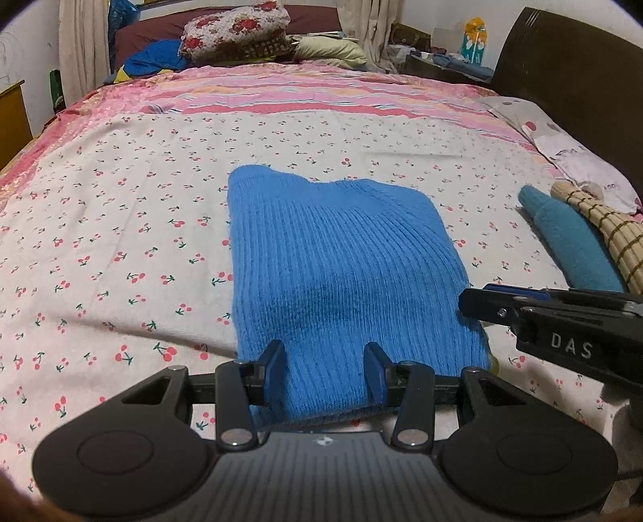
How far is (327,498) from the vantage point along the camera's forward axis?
43mm

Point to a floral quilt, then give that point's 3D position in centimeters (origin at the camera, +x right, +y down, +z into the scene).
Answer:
(236,29), at (-44.0, -126.6, 107.3)

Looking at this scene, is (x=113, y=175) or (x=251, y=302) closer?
(x=251, y=302)

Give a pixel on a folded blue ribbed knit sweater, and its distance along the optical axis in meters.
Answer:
(334, 257), 0.196 meters

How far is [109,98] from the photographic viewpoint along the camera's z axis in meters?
0.65

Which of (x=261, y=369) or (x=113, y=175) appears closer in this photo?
(x=261, y=369)

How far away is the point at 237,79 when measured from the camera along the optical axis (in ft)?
2.29

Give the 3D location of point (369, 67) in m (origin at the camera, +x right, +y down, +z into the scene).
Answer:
(0.298, -1.354, 1.557)

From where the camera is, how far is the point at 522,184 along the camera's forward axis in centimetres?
44.9

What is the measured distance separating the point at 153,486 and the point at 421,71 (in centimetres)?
195.0

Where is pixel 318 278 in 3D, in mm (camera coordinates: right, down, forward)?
(-3, 0, 184)

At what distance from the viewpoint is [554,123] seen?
729 mm

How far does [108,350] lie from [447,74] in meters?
1.70

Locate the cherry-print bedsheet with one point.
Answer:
(120,241)

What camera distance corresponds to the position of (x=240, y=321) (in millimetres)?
169

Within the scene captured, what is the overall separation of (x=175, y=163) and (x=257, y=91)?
0.39 m

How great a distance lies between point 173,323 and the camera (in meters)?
0.19

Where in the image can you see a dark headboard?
(571, 99)

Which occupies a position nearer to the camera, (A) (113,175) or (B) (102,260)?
(B) (102,260)

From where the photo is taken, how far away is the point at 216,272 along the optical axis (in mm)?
237

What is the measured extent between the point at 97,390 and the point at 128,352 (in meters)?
0.04

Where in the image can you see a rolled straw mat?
(603, 225)
